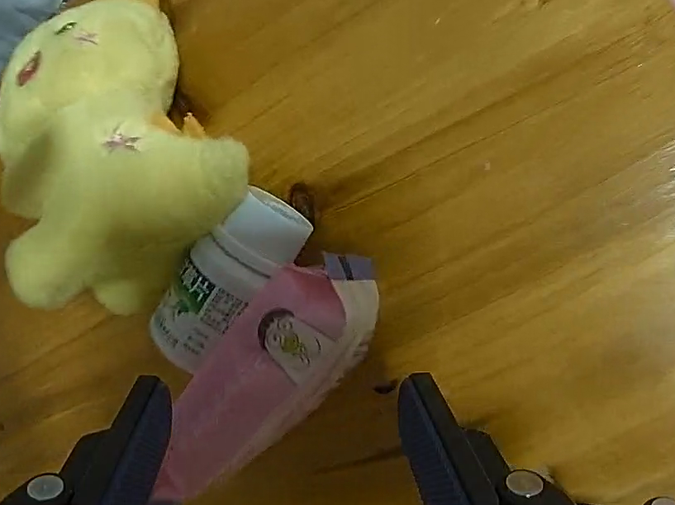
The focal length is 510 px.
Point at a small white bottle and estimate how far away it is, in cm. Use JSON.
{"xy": [225, 269], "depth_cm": 13.8}
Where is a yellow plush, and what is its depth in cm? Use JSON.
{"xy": [120, 187], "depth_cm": 13.4}
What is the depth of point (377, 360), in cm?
14.9
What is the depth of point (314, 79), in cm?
16.1
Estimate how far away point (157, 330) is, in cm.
14.8
